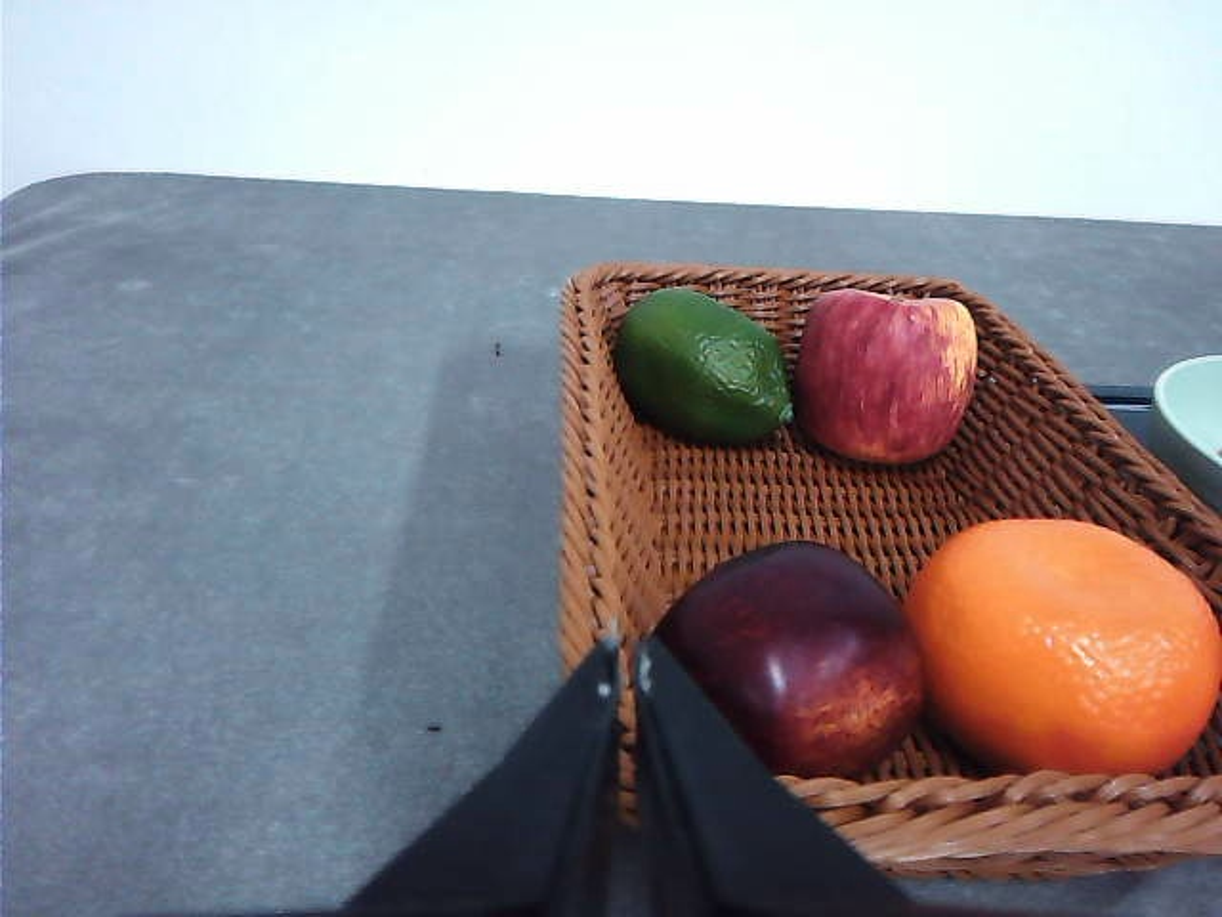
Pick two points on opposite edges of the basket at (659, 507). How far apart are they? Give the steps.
Actual span ≈ 19.8 cm
Edges: (564, 474), (1171, 474)
Span in pixels = 1171 - 564 = 607 px
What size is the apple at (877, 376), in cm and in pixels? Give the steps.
Actual span ≈ 6.8 cm
Edges: (797, 368), (972, 386)
Span in pixels = √((972 - 797)² + (386 - 368)²) = 176 px
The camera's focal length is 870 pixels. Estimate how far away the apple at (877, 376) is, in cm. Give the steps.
Depth = focal length · actual span / span in pixels = 870 · 6.8 / 176 = 33.6 cm
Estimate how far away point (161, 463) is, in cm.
35.7
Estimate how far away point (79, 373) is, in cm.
41.1
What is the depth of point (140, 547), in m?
0.313
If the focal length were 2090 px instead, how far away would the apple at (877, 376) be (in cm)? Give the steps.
Depth = focal length · actual span / span in pixels = 2090 · 6.8 / 176 = 80.8 cm
